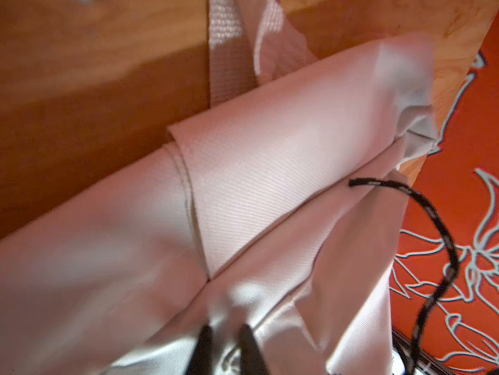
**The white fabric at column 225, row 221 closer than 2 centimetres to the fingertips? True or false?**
False.

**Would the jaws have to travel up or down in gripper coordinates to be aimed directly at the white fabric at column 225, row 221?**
Up.

